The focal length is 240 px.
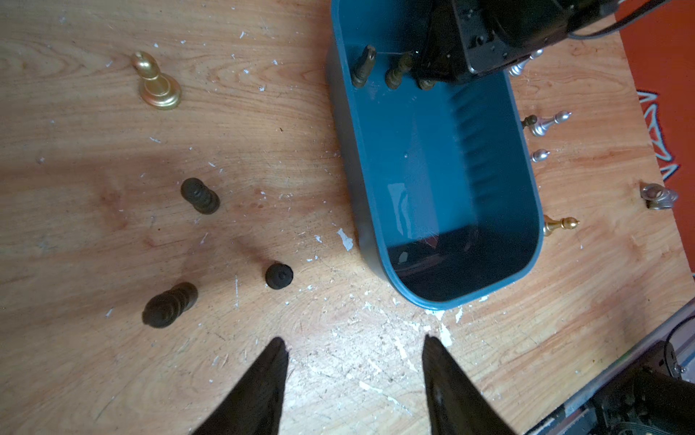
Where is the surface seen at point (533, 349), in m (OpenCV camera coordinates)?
(0.208, 0.148, 0.276)

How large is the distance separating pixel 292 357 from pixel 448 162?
0.229 m

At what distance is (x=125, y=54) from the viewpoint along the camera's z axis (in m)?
0.176

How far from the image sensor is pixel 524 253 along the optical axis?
208mm

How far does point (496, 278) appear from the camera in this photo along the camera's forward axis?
0.628 ft

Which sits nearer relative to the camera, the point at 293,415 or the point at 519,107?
the point at 293,415

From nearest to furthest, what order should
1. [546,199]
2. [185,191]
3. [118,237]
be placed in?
1. [185,191]
2. [118,237]
3. [546,199]

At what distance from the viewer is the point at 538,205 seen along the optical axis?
0.210 meters

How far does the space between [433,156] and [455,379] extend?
0.219m

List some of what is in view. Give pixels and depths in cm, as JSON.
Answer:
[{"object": "small dark knob", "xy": [529, 120], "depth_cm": 29.4}]

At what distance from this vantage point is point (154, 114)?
0.177 meters

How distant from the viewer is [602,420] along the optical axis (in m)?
0.294

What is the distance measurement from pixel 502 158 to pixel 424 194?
3.08 inches

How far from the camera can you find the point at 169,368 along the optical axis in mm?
161

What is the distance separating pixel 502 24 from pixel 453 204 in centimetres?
14.9

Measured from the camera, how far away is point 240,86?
0.201m

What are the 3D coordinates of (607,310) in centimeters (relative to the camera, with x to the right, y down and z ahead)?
(35.3, 12.8, 33.3)

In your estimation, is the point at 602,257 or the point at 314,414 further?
the point at 602,257
